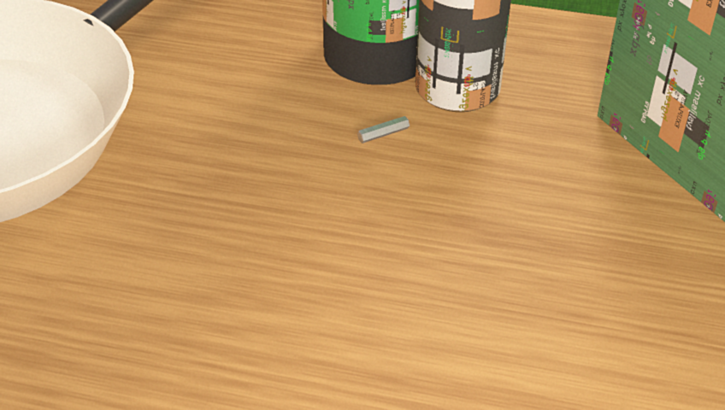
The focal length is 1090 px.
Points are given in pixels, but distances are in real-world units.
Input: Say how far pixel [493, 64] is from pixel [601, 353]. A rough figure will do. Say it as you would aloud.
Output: Twenty-four centimetres.
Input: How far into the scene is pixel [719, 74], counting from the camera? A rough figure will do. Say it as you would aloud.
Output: Sixty-nine centimetres.
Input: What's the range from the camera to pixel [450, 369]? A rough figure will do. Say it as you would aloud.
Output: Sixty-five centimetres.
